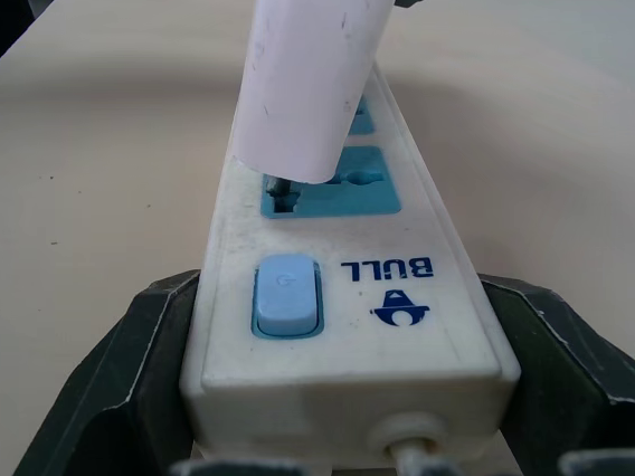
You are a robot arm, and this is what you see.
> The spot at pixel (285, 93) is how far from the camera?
7.9 cm
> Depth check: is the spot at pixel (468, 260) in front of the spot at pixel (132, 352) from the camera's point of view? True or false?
false
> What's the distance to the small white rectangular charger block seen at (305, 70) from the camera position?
7.8 cm
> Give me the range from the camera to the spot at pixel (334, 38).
7.7 cm
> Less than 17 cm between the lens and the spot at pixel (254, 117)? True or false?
true
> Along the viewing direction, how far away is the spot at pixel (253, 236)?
9.1 cm
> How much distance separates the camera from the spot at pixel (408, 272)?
8.3 cm
